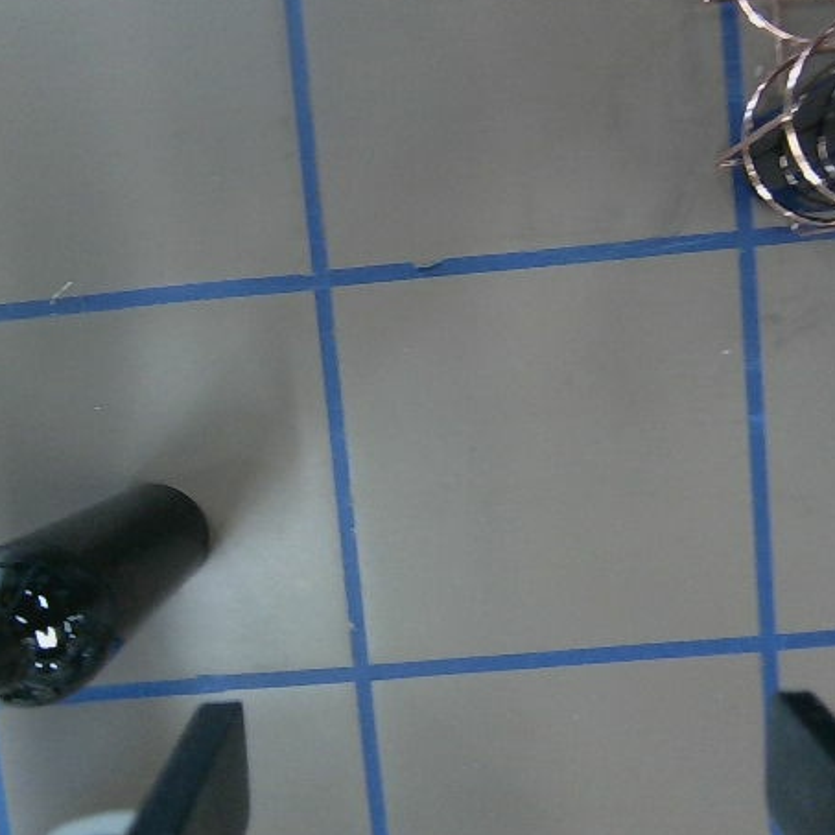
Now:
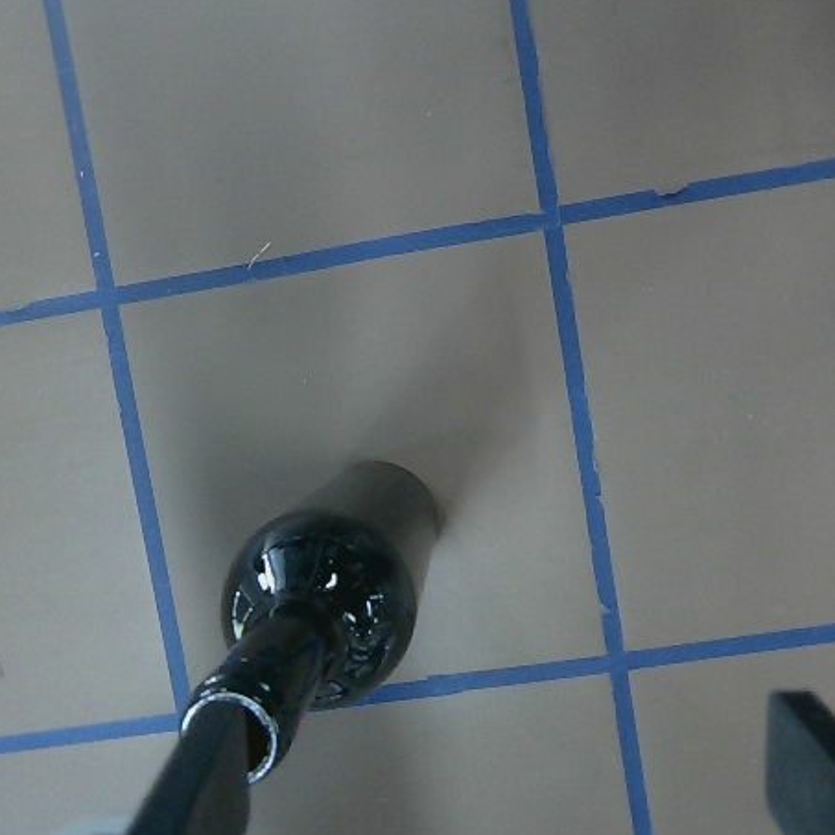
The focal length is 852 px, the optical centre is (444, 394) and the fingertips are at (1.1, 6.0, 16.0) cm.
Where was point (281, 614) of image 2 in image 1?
out of view
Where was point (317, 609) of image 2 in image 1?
[11, 626]
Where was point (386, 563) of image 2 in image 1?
[91, 590]
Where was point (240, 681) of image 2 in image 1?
out of view
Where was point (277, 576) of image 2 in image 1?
out of view
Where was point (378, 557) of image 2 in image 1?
[84, 585]
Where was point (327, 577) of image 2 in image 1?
[34, 599]
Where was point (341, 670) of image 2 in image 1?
[33, 675]
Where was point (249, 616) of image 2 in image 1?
out of view
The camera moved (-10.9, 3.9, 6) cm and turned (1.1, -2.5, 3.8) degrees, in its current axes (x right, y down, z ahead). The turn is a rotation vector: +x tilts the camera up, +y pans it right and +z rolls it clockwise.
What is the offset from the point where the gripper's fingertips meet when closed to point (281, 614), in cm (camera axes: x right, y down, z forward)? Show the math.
In image 1: out of view, so can't triangulate
Depth ≈ 27.2 cm
Right of the camera = (x - centre x) * depth / focal length = (281 - 444) * 27.2 / 852 = -5.2 cm
Down from the camera = (y - centre y) * depth / focal length = (614 - 394) * 27.2 / 852 = 7.0 cm
From the fingertips = (right, down, depth) - fingertips = (-5.2, 7.0, 27.2) - (1.1, 6.0, 16.0) = (-6.3, 1.0, 11.2) cm
Between the fingers? no
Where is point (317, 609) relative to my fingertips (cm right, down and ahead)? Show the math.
In image 1: (11, 626)
Lens distortion: small
Without the rotation = (11, 626) rotated by (-1.1, 2.5, -3.8) degrees = (71, 665)
Disparity in x = 71 - 317 = -246 px
Pixels from centre = 71 - 444 = -373 px
Depth = (focal length * move right - pixels from centre * move ahead) / disparity = (852 * (-10.9) - (-373) * 6) / (-246) = (-9286.8 - (-2238)) / (-246) = -7048.8 / (-246) = 28.7 cm
Right of the camera = (x - centre x) * depth / focal length = (317 - 444) * 28.7 / 852 = -4.3 cm
Down from the camera = (y - centre y) * depth / focal length = (609 - 394) * 28.7 / 852 = 7.2 cm
From the fingertips = (right, down, depth) - fingertips = (-4.3, 7.2, 28.7) - (1.1, 6.0, 16.0) = (-5.4, 1.2, 12.7) cm
Between the fingers? no
